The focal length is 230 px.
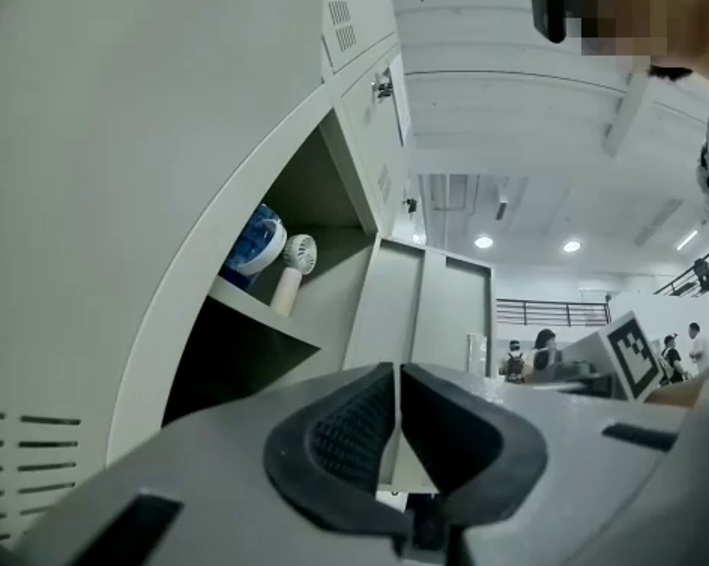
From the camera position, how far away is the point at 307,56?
0.15 metres

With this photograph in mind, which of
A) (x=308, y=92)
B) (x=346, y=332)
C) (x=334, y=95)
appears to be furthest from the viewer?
(x=346, y=332)

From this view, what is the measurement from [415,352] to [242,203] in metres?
0.31

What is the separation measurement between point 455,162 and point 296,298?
71.50 inches

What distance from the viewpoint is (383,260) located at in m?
0.42

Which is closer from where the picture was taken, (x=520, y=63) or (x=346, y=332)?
(x=346, y=332)

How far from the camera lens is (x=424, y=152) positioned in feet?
5.32

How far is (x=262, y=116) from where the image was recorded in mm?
142

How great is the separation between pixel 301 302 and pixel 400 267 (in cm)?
19.9

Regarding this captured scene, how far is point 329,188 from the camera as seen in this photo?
38.3cm

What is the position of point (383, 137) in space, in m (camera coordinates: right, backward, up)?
(0.049, -0.397, 0.291)

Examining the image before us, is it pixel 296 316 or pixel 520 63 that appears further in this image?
pixel 520 63

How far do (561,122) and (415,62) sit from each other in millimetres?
1239

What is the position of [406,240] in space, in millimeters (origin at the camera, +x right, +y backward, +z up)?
(100, -427, 82)

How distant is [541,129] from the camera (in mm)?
1161

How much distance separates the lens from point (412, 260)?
419 mm

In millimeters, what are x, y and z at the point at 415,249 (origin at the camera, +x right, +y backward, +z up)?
(116, -421, 63)

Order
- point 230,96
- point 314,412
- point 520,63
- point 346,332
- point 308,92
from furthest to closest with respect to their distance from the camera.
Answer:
point 520,63 > point 346,332 > point 308,92 > point 230,96 > point 314,412

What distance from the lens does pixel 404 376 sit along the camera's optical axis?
101 millimetres

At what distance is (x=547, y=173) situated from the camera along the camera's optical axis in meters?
1.36

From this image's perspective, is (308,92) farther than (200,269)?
Yes

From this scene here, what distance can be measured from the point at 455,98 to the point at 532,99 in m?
0.59

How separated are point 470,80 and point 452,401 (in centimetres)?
195.2
